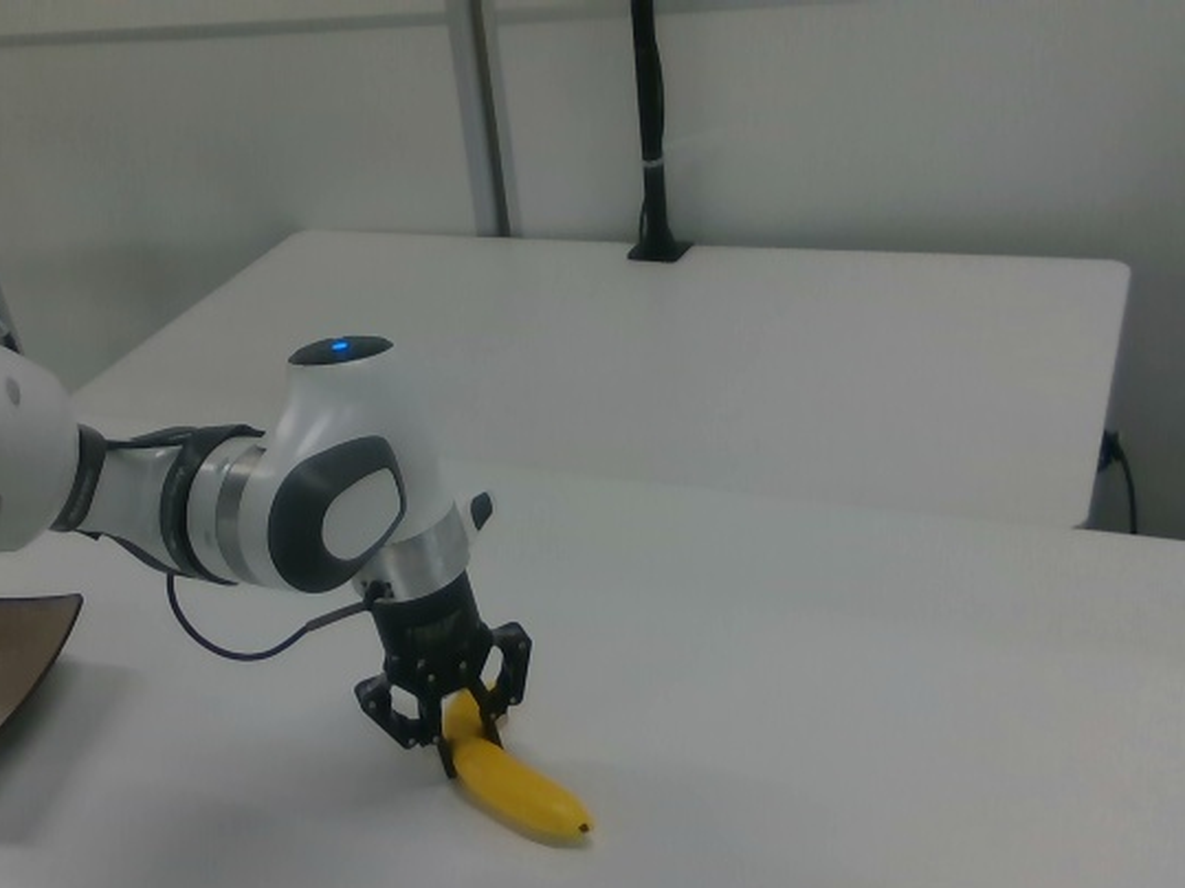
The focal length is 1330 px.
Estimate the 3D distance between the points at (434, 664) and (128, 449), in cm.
27.7
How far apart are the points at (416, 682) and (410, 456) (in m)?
0.19
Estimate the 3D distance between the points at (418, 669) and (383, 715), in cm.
4.4
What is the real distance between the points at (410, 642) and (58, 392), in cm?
35.6
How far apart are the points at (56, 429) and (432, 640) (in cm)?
36.3
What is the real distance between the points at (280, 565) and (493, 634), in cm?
23.7
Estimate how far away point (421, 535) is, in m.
0.89
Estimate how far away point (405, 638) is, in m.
0.94
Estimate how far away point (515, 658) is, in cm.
99.6
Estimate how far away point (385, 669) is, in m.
0.99
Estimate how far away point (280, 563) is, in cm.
80.0
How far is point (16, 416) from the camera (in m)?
0.62
